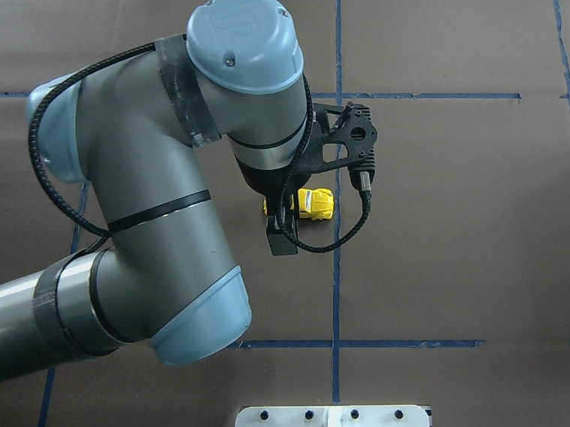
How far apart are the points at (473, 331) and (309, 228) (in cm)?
28.6
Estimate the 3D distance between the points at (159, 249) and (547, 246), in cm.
63.2
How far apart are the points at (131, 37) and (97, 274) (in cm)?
66.9
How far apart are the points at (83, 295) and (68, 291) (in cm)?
1.4
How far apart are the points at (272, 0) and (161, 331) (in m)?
0.24
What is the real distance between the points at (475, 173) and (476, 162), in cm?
1.9
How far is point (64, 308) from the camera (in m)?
0.37
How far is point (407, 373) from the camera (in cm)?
74.2
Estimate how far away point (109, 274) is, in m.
0.37
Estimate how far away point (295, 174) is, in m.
0.48
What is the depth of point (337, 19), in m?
0.95
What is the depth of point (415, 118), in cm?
88.9
